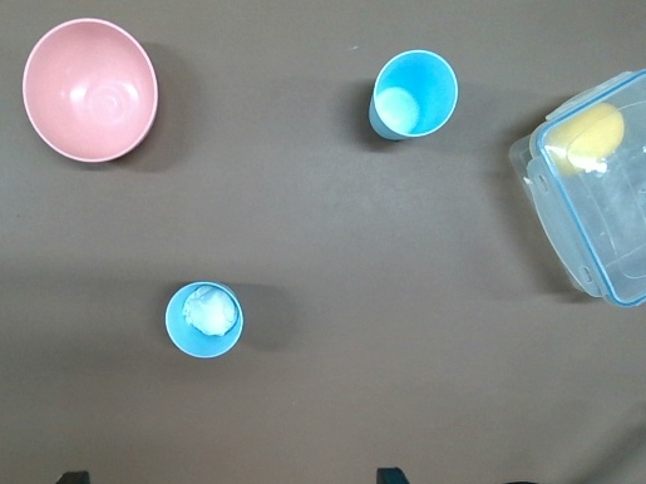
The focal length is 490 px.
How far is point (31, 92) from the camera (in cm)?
47.8
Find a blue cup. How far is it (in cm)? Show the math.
Pixel: (413, 99)
Edges: (413, 50), (413, 137)
Apparent span = 137 - 50 = 87 px
Actual span ~ 8.8 cm
Depth = focal length * actual span / apparent span = 490 * 8.8 / 87 = 49.6 cm
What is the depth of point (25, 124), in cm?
53.2
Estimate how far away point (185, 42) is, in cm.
51.4
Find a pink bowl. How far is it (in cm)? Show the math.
Pixel: (90, 89)
Edges: (23, 90), (157, 90)
Apparent span = 157 - 23 = 134 px
Actual span ~ 13.2 cm
Depth = focal length * actual span / apparent span = 490 * 13.2 / 134 = 48.3 cm
